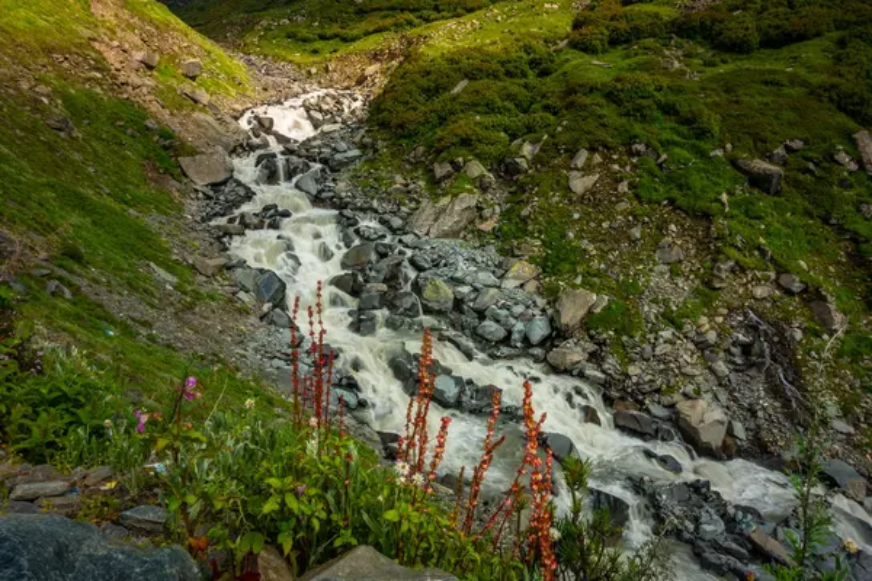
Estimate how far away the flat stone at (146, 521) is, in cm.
393.9
